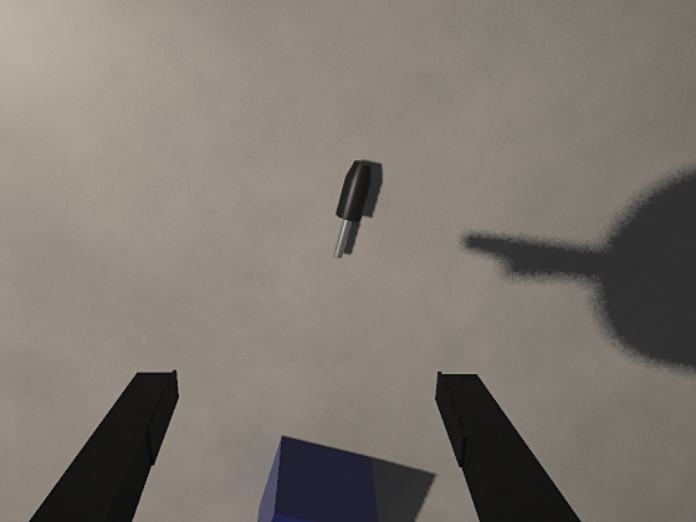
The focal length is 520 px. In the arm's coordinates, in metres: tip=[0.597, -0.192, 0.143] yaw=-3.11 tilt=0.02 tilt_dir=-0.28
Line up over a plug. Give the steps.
Plug: at (352, 201)
Going straight down, the gripper lands at: (313, 201)
Gap right in the picture ≈ 0.015 m
Gap up in the picture ≈ 0.003 m
Picture right, in the arm's axes = (cos(yaw), sin(yaw)) = (cos(-3.11), sin(-3.11)) = (-1.000, -0.032)
Picture up, in the arm's axes = (-sin(yaw), cos(yaw)) = (0.032, -1.000)
Move = gap right × picture right + gap up × picture up = 0.015 × (-1.000, -0.032) + 0.003 × (0.032, -1.000) = (-0.015, -0.003) m
New position = tip + move = (0.597, -0.192) + (-0.015, -0.003) = (0.582, -0.195) m
Distance to move = √((-0.015)² + (-0.003)²) = 0.015 m
Lined up before the move (within 0.02 m)? 0.015 < 0.02, so yes
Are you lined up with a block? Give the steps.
Block: at (318, 485)
Going straight down, the gripper lands at: (313, 201)
Gap right in the picture ≈ 0.003 m
Gap up in the picture ≈ -0.122 m
Picture right, in the arm's axes = (cos(yaw), sin(yaw)) = (cos(-3.11), sin(-3.11)) = (-1.000, -0.032)
Picture up, in the arm's axes = (-sin(yaw), cos(yaw)) = (0.032, -1.000)
Move = gap right × picture right + gap up × picture up = 0.003 × (-1.000, -0.032) + (-0.122) × (0.032, -1.000) = (-0.007, 0.122) m
New position = tip + move = (0.597, -0.192) + (-0.007, 0.122) = (0.590, -0.070) m
Distance to move = √((-0.007)² + 0.122²) = 0.122 m
Lined up (within 0.02 m)? 0.122 ≥ 0.02, so no
